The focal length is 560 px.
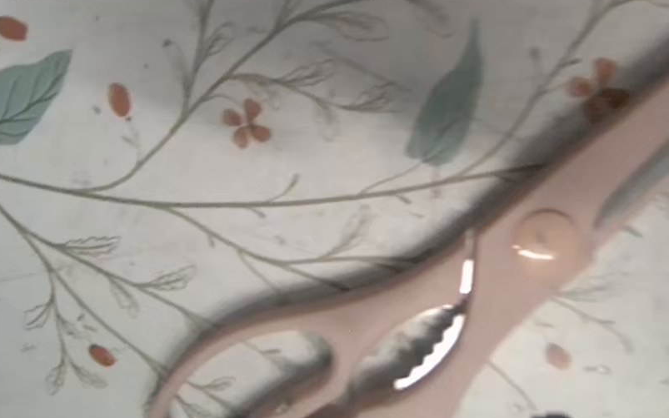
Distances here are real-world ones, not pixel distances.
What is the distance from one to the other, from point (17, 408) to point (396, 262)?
4.88 inches

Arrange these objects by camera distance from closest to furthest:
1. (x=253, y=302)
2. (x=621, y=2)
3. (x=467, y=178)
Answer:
1. (x=621, y=2)
2. (x=467, y=178)
3. (x=253, y=302)

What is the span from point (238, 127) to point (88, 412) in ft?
0.319

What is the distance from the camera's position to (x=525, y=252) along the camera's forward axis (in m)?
0.134

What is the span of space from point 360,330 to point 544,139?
0.216ft

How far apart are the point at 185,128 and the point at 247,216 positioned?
0.087ft

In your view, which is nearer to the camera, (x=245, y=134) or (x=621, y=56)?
(x=621, y=56)

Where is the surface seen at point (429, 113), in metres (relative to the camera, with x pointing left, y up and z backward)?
(-0.024, 0.022, -0.135)

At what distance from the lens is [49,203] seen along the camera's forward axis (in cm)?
16.1

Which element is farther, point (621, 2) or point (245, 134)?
point (245, 134)

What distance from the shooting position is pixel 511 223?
0.133 m

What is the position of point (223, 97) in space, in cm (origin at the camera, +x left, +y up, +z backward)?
(2.7, 2.7, -14.2)

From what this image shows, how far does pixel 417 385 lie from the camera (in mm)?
154

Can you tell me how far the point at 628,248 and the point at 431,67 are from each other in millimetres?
67

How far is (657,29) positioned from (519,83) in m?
0.033

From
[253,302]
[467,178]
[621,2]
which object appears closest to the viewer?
[621,2]

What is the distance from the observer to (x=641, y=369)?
15.1 cm

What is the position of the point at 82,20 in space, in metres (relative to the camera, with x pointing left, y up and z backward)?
(0.062, 0.045, -0.142)

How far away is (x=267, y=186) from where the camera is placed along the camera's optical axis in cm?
14.9

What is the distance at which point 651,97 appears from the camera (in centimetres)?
11.8

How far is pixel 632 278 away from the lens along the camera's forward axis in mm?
142

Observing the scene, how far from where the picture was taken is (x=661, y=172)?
128mm
